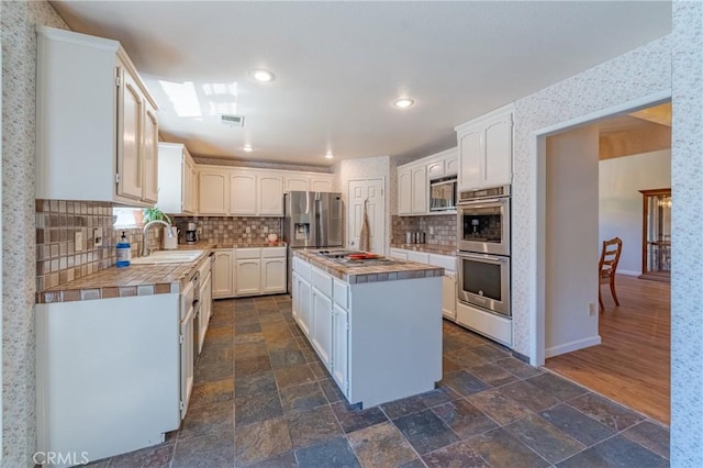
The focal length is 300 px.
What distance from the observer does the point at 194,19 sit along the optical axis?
1.60m

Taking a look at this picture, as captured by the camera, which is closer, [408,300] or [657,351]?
[408,300]

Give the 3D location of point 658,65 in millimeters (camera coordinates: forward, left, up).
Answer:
(1784, -1842, 1012)

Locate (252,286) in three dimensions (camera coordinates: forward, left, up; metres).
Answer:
(4.68, 1.56, -0.82)

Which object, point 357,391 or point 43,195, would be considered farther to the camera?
point 357,391

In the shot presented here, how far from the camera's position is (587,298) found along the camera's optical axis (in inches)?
114

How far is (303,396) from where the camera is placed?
209cm

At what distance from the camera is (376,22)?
1622mm

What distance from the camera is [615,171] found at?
23.0ft

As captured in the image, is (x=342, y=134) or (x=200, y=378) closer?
(x=200, y=378)

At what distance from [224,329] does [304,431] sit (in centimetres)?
200

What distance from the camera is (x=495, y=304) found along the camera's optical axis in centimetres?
289

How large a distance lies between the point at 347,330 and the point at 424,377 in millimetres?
709

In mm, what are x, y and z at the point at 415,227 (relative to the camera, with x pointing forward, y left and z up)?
(4988, -1078, 101)

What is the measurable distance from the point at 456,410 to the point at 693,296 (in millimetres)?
1446

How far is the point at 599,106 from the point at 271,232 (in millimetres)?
4652

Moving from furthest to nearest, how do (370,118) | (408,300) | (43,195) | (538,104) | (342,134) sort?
(342,134) → (370,118) → (538,104) → (408,300) → (43,195)

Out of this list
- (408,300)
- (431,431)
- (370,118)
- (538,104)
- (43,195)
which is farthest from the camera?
(370,118)

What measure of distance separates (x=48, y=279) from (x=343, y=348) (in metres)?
1.67

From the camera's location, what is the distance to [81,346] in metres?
1.48

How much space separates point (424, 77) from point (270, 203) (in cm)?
345

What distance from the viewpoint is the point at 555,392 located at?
213cm

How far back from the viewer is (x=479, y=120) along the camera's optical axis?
304 cm
